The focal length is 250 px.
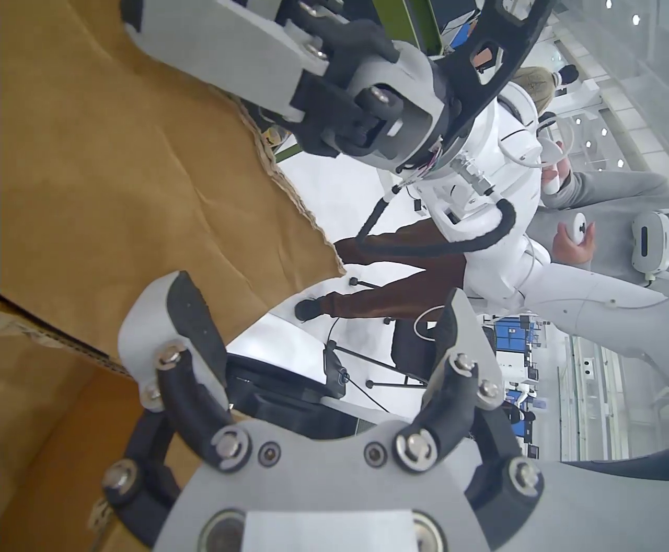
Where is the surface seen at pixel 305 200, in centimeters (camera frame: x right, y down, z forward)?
(-11.1, -43.8, 140.4)

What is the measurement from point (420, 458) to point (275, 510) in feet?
0.111

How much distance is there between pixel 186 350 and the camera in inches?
3.17

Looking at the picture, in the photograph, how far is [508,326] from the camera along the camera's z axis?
4.404m

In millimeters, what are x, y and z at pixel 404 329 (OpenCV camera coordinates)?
(408, 264, 1287)

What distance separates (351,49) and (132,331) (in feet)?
0.411

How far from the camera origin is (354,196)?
1804mm

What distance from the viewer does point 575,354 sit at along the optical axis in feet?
12.256

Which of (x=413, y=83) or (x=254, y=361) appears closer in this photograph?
(x=413, y=83)

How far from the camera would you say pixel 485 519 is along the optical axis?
5.6cm

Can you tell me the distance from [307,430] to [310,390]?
169 millimetres

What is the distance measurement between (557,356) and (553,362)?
0.112m

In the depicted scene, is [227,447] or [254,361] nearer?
[227,447]

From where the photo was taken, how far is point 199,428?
0.205 feet

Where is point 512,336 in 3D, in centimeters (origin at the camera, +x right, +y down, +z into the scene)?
(335.8, 104.6, 433.7)

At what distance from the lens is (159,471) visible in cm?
6.4

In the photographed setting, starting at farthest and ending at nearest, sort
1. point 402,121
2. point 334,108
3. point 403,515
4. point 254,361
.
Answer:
point 254,361 > point 402,121 > point 334,108 > point 403,515

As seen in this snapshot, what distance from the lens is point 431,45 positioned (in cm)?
69.9

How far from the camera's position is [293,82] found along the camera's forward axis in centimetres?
8.5

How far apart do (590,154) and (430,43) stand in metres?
4.881

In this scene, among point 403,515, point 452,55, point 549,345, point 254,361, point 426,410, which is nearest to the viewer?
point 403,515

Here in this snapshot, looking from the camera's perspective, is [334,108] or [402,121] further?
[402,121]

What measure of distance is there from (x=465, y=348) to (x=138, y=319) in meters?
0.113
